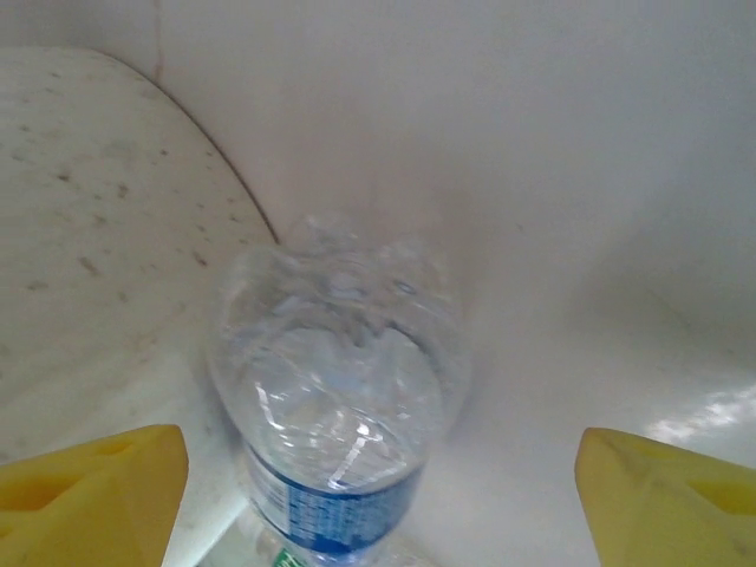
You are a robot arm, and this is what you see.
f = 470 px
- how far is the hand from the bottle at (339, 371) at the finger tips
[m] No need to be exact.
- 0.02 m
